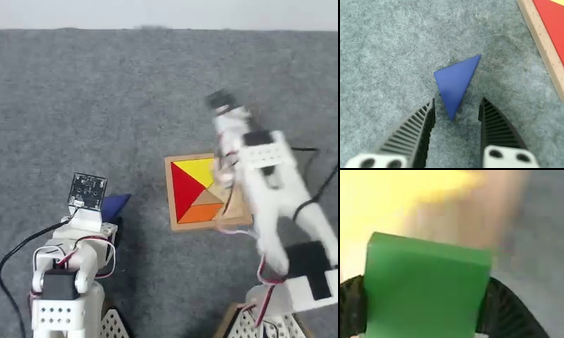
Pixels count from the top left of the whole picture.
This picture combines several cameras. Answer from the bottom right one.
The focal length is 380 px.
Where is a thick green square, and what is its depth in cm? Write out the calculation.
Location: (426, 280)
Opposite edges: (363, 286), (480, 306)
Apparent size = sqrt((480 - 363)**2 + (306 - 286)**2) = 119 px
Real size ~ 3.6 cm
Distance = focal length * real size / apparent size = 380 * 3.6 / 119 = 11.5 cm
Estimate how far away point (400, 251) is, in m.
0.111
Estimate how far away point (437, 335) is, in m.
0.120
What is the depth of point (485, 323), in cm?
11.3
